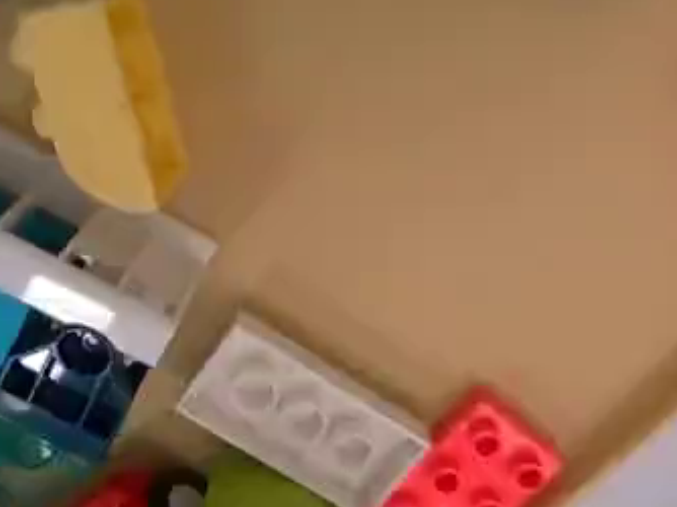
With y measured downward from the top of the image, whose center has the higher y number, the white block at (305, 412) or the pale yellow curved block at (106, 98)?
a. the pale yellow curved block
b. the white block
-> b. the white block
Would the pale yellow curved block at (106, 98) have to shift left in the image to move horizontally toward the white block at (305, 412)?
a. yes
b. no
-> b. no
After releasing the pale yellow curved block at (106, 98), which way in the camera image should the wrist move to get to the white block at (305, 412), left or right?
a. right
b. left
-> a. right
